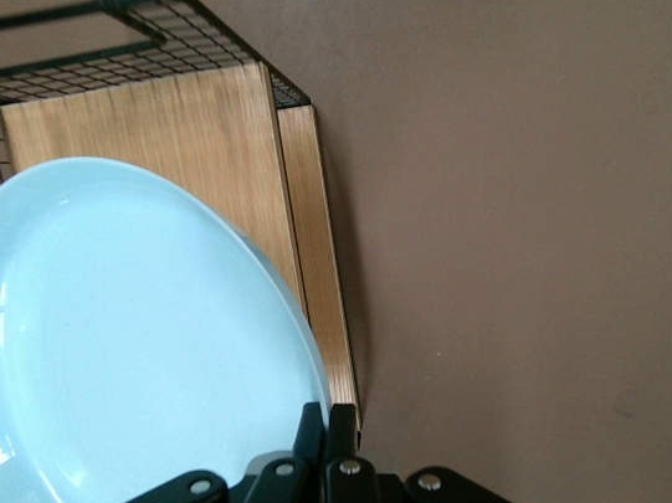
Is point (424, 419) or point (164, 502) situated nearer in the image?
point (164, 502)

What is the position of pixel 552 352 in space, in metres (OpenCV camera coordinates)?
(0.189, 0.088, 0.410)

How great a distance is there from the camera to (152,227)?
0.598ft

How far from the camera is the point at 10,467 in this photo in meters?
0.210

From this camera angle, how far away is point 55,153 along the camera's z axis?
0.272 metres

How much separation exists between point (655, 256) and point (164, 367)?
39.3cm

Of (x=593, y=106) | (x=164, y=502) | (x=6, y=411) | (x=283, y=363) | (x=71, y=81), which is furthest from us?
(x=593, y=106)

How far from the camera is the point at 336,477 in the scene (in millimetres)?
112

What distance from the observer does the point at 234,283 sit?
0.575ft

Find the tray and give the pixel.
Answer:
(295,215)

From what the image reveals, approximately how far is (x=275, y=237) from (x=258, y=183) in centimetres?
3.1

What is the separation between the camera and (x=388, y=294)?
0.421m

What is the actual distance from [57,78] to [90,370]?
146mm

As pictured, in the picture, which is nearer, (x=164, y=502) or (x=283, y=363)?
(x=164, y=502)

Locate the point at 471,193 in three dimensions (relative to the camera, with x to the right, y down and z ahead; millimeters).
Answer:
(114, -49, 401)

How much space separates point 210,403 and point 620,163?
0.368 meters

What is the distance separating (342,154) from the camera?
408 millimetres

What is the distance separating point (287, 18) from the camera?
397 mm

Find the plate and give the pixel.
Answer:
(123, 350)
